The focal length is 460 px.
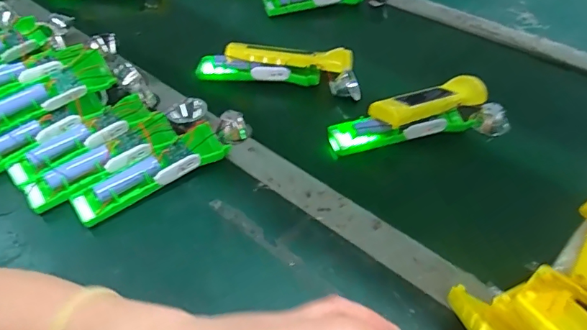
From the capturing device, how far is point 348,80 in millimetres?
600

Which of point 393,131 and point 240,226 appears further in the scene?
point 393,131

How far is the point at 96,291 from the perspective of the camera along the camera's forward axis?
0.284 metres

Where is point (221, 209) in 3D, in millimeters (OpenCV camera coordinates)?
(-74, 46, 467)

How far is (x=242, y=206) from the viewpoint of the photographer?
472 mm

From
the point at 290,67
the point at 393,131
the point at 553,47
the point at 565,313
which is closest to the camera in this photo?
the point at 565,313

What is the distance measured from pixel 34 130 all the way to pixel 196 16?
47.7 centimetres

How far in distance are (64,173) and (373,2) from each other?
1.944ft

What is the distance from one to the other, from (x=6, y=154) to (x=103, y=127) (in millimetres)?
107

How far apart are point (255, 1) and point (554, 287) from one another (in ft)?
2.390

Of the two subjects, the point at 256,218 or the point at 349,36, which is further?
the point at 349,36

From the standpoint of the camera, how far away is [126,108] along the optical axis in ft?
1.782

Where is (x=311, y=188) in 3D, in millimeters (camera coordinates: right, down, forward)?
(19, 24, 484)

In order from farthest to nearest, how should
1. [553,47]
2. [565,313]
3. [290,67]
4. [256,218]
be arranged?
[553,47], [290,67], [256,218], [565,313]

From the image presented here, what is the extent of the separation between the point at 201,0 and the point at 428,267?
68.0 cm

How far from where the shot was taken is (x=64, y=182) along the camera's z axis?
18.32 inches

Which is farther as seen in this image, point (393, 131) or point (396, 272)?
point (393, 131)

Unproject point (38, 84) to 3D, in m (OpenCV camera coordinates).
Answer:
(-0.299, -0.094, 0.526)

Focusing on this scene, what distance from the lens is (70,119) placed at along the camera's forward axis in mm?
518

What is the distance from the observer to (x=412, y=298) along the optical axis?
39.7 cm

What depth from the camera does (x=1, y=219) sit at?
460mm

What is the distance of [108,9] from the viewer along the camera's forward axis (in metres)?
0.885

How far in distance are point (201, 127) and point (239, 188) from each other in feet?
0.276
